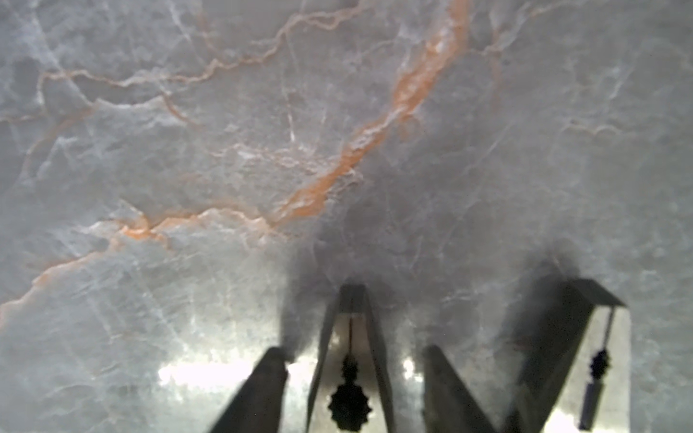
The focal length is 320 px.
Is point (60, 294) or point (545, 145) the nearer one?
point (545, 145)

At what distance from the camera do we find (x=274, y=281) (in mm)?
98

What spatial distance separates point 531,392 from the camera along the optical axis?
0.313 feet

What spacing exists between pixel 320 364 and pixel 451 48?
0.082 meters

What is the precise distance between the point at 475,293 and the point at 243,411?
0.066 meters

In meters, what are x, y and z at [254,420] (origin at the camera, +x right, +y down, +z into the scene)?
(-0.019, 0.039, 0.072)

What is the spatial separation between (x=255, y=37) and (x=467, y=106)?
2.21 inches

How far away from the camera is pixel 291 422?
11.4 centimetres

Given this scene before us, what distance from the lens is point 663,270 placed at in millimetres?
89

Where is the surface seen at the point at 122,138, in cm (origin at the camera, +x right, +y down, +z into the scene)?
(-6.2, -2.0, 8.8)

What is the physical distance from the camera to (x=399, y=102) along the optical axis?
0.080 metres

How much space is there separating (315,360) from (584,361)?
0.238 ft

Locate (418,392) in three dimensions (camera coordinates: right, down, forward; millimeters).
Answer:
(23, 51, 107)

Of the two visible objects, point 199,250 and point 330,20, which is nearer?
point 330,20

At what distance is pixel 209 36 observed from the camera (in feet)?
0.256

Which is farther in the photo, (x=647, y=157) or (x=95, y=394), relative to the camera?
(x=95, y=394)

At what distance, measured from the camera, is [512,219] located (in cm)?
8.8

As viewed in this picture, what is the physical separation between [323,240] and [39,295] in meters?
0.092

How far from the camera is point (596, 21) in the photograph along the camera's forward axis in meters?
0.072

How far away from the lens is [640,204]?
84 millimetres

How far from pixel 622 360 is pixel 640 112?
57mm
